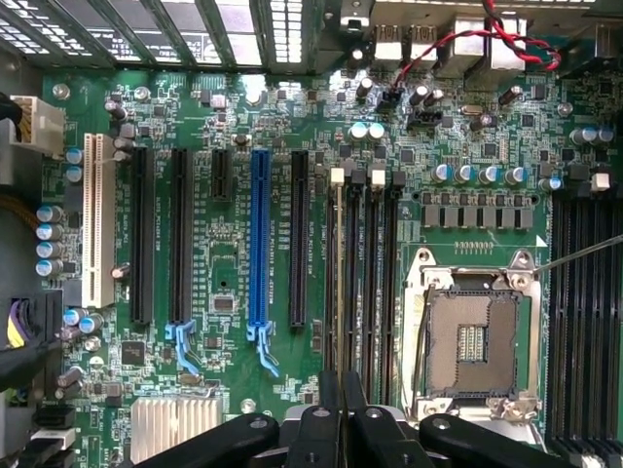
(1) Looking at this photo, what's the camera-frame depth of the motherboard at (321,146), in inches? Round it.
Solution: 8
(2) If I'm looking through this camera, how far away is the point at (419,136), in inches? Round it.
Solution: 8
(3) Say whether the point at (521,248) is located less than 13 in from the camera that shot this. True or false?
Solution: True
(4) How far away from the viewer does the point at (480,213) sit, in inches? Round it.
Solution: 8
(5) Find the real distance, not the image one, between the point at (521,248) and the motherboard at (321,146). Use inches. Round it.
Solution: 5
